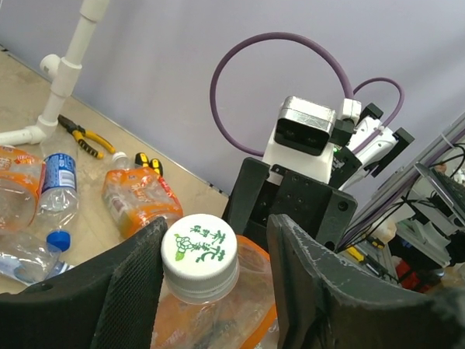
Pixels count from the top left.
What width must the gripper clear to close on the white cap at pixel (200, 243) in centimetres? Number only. 2.6
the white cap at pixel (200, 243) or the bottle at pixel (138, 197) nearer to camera white cap
